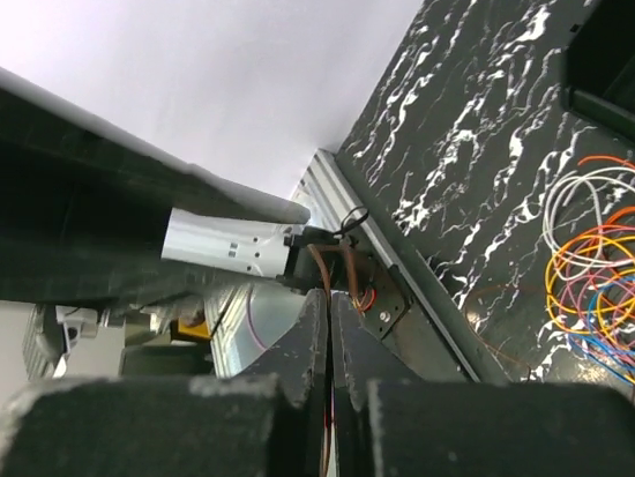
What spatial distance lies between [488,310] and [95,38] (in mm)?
640

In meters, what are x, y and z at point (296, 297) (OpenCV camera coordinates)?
(-0.038, 0.107, 0.822)

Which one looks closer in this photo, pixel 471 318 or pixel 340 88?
pixel 471 318

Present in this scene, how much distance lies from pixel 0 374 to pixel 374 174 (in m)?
1.480

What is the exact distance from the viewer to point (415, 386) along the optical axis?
1.33 inches

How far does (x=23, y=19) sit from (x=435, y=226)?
2.005 ft

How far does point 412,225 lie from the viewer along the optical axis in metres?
0.602

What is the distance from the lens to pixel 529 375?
420 millimetres

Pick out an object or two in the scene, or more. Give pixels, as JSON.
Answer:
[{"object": "cables", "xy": [619, 292]}]

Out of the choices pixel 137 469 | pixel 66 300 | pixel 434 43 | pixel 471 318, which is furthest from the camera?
pixel 434 43

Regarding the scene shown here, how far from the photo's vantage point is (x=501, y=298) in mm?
464

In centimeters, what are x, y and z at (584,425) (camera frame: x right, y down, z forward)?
(1.9, 1.3, 3.1)

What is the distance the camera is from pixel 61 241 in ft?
0.492

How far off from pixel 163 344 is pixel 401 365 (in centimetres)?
173.6

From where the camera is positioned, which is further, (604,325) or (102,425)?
(604,325)

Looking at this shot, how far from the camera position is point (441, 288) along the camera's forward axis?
53.7 centimetres

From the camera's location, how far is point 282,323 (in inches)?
33.25

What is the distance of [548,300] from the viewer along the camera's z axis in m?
0.414
